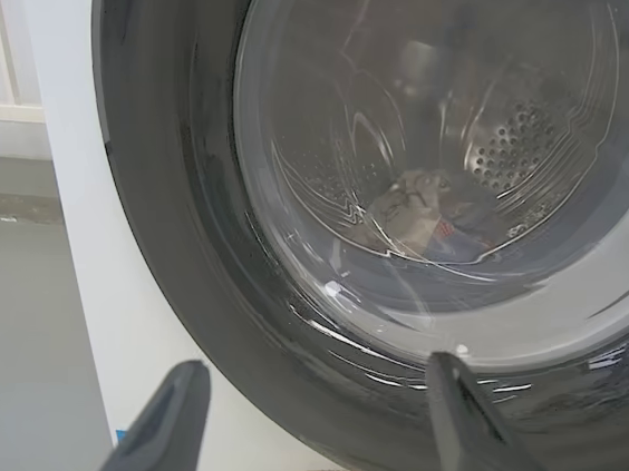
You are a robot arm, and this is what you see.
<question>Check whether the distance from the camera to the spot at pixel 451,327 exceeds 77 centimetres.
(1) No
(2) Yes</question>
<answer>(1) No</answer>
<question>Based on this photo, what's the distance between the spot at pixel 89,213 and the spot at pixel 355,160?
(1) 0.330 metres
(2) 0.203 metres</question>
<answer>(2) 0.203 metres</answer>
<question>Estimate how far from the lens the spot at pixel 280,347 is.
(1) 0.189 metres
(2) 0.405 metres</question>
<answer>(2) 0.405 metres</answer>
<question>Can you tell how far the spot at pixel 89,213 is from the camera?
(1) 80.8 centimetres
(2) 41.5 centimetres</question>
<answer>(2) 41.5 centimetres</answer>
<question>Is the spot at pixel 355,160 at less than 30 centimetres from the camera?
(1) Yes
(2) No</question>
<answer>(2) No</answer>
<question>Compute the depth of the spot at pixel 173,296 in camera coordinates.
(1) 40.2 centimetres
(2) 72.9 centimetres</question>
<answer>(1) 40.2 centimetres</answer>
